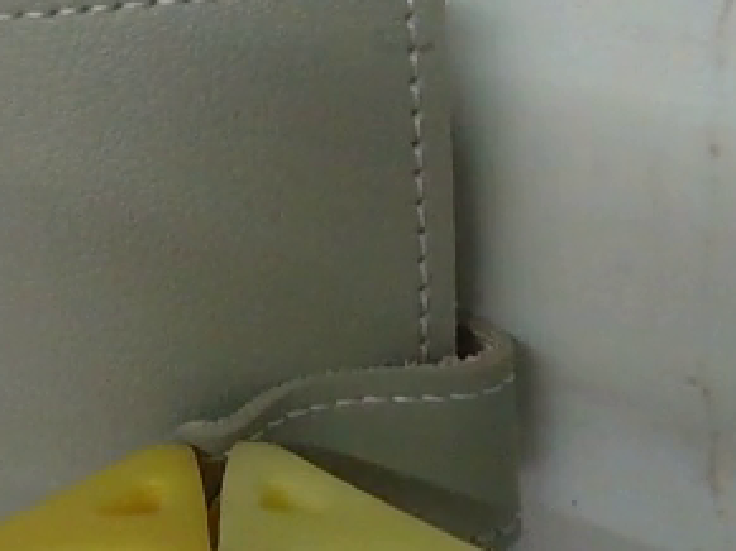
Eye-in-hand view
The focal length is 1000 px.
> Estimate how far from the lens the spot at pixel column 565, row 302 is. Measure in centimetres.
10.8 cm
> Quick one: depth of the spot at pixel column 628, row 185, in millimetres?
102 mm
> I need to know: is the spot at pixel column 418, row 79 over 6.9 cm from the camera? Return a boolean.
true
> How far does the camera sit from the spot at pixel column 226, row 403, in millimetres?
99 mm
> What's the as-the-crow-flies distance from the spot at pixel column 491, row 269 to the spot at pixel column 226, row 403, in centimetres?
3.2 cm
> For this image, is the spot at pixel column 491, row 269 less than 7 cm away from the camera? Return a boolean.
false
